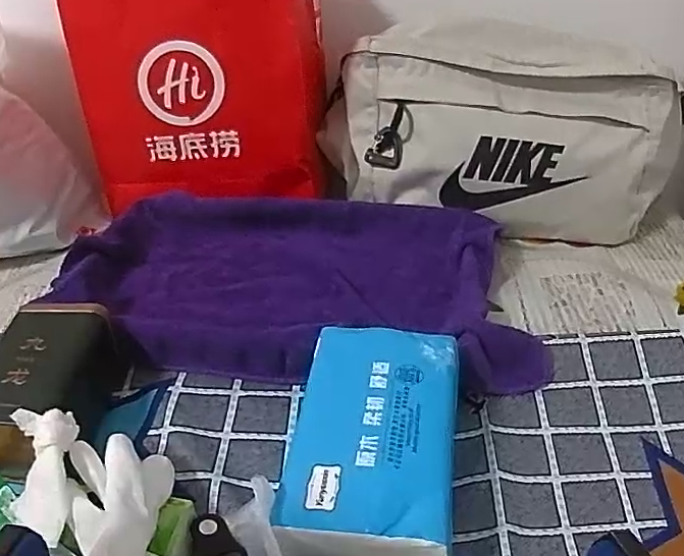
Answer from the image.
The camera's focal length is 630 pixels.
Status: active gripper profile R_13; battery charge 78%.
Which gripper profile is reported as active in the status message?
Profile R_13
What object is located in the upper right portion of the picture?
It is a light-coloured bag with a black logo on its front.
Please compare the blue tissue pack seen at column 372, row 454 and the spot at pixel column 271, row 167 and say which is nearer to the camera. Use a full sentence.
Between the blue tissue pack seen at column 372, row 454 and the spot at pixel column 271, row 167, the one that comes first in depth is the blue tissue pack seen at column 372, row 454.
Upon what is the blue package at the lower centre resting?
The blue package is resting on a dark grey fabric with a white grid pattern.
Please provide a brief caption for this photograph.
Assorted household items, bags and packaging are arranged on a checked fabric surface.
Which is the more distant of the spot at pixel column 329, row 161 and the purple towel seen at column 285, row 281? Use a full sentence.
Of the spot at pixel column 329, row 161 and the purple towel seen at column 285, row 281, the camera is farther from the spot at pixel column 329, row 161.
